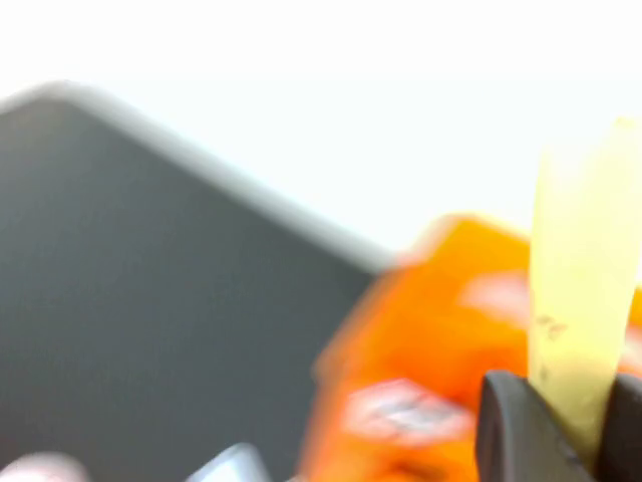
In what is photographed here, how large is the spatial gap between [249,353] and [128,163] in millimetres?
268

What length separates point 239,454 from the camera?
1.327 ft

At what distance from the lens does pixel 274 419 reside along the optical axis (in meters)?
0.426

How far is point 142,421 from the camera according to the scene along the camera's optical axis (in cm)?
41.7

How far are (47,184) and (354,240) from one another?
0.296 m

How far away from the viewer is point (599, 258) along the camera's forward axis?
9.6cm

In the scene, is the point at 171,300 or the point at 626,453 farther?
the point at 171,300

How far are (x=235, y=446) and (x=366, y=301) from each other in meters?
0.170

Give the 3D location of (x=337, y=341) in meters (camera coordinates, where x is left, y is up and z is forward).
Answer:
(-0.015, -0.070, 0.482)

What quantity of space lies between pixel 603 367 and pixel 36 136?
645 millimetres

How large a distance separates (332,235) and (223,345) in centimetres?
16.5

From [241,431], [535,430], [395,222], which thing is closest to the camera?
[535,430]

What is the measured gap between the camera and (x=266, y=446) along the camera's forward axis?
1.347 feet

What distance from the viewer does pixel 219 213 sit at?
0.579 metres

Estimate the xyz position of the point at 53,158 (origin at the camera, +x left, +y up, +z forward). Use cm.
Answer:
(26.5, 9.6, 61.2)

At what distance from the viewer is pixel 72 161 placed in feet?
2.005

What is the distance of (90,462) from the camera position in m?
0.393

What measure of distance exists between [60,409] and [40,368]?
0.040m

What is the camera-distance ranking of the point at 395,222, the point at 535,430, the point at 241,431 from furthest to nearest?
the point at 395,222, the point at 241,431, the point at 535,430

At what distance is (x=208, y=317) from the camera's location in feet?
1.597

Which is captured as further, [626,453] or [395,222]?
[395,222]

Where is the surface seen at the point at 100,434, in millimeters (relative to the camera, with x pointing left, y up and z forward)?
(145, -120, 407)

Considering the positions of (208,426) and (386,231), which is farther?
(386,231)
